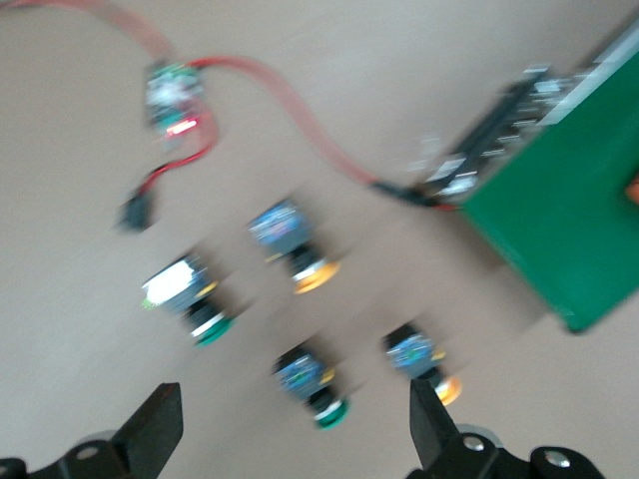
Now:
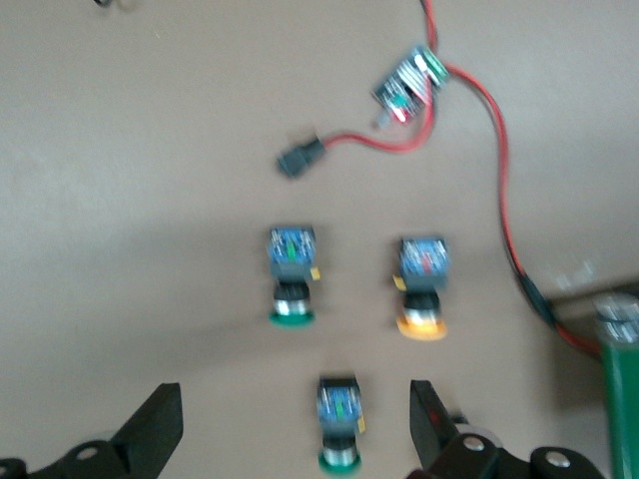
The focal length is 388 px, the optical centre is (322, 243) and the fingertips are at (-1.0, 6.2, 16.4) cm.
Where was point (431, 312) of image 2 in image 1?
[321, 259]
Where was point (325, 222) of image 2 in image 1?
[194, 242]
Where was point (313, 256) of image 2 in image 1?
[201, 275]
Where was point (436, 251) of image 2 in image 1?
[284, 212]
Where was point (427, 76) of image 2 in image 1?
[179, 84]
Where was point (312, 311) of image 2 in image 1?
[233, 316]
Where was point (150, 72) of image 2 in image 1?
out of view
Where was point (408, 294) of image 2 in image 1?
[291, 258]
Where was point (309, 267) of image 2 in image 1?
[197, 287]
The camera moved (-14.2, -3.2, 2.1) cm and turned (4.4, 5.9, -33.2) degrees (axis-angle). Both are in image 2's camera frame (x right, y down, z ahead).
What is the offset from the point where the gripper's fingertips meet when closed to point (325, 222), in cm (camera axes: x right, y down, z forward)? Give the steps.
Match in image 1: (194, 242)
Lens distortion: small
Without the rotation = (194, 242) rotated by (-4.4, -5.9, 33.2) degrees = (165, 187)
Shift in x = 165 - 325 = -160 px
Pixels from centre = 165 - 322 = -157 px
Depth = (focal length * move right - pixels from centre * move ahead) / shift = (388 * (-14.2) - (-157) * 2.1) / (-160) = (-5509.6 - (-329.7)) / (-160) = -5179.9 / (-160) = 32.4 cm
Right of the camera = (x - centre x) * depth / focal length = (325 - 322) * 32.4 / 388 = 0.3 cm
Down from the camera = (y - centre y) * depth / focal length = (222 - 243) * 32.4 / 388 = -1.8 cm
From the fingertips = (right, down, depth) - fingertips = (0.3, -1.8, 32.4) - (-1.0, 6.2, 16.4) = (1.3, -8.0, 16.0) cm
If I closed now, would that point be between the fingertips? no
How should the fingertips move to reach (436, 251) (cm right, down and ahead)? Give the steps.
Match in image 1: (284, 212)
Lens distortion: small
Without the rotation = (284, 212) rotated by (-4.4, -5.9, 33.2) degrees = (261, 213)
Shift in x = 261 - 436 = -175 px
Pixels from centre = 261 - 322 = -61 px
Depth = (focal length * move right - pixels from centre * move ahead) / shift = (388 * (-14.2) - (-61) * 2.1) / (-175) = (-5509.6 - (-128.1)) / (-175) = -5381.5 / (-175) = 30.8 cm
Right of the camera = (x - centre x) * depth / focal length = (436 - 322) * 30.8 / 388 = 9.0 cm
Down from the camera = (y - centre y) * depth / focal length = (251 - 243) * 30.8 / 388 = 0.6 cm
From the fingertips = (right, down, depth) - fingertips = (9.0, 0.6, 30.8) - (-1.0, 6.2, 16.4) = (10.0, -5.6, 14.4) cm
If I closed now, would that point be between the fingertips? no
